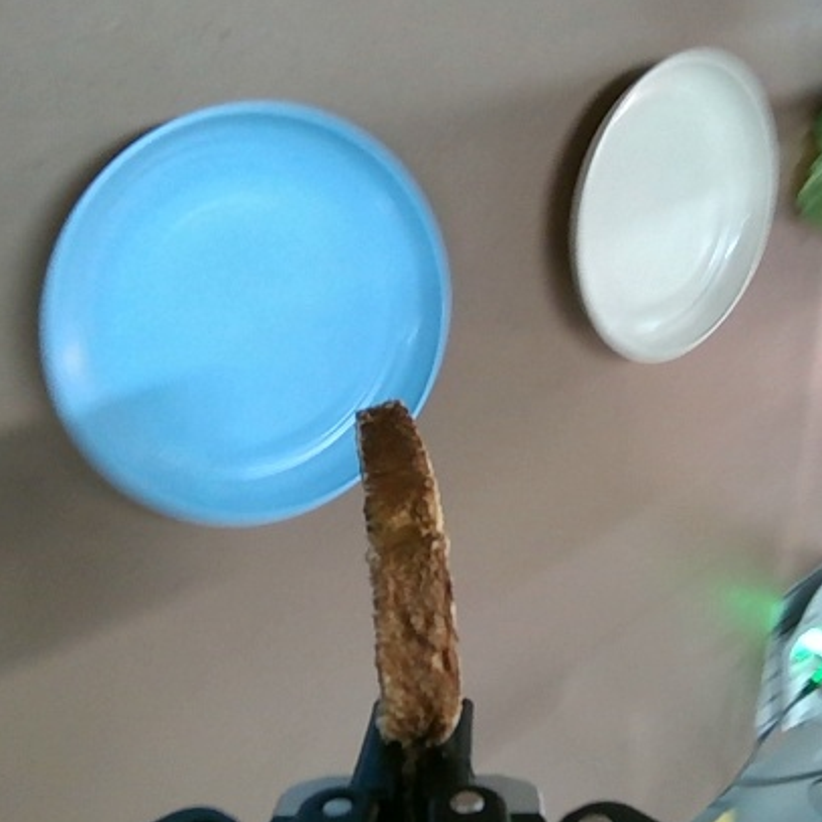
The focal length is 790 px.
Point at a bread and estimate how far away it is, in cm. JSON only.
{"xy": [419, 707], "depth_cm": 13.9}
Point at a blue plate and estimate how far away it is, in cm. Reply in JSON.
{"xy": [249, 277], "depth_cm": 37.5}
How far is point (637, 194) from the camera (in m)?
0.524
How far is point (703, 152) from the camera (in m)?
0.546
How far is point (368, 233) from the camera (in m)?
0.403
